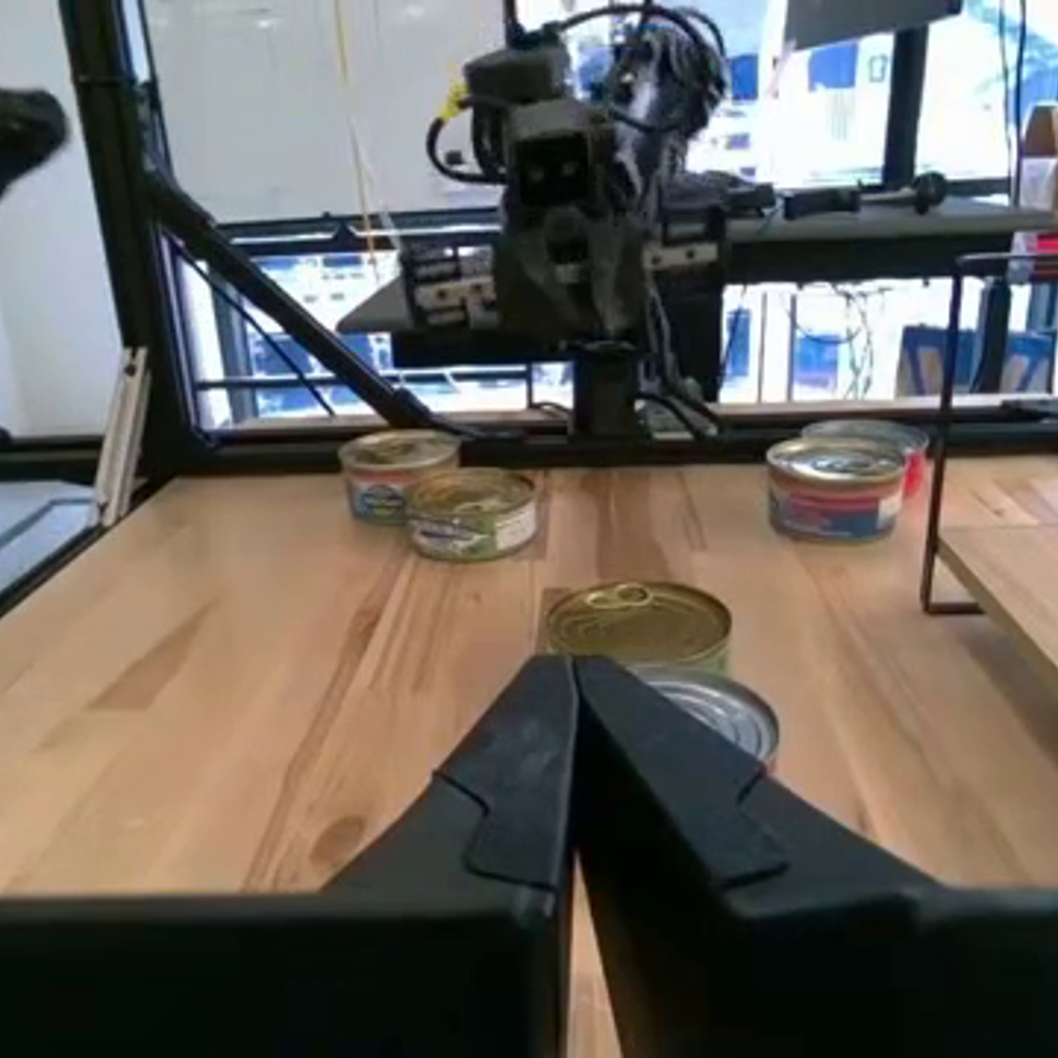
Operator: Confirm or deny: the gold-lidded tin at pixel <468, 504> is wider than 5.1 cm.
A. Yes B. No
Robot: A
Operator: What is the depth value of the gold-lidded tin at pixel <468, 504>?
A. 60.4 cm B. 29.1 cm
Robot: A
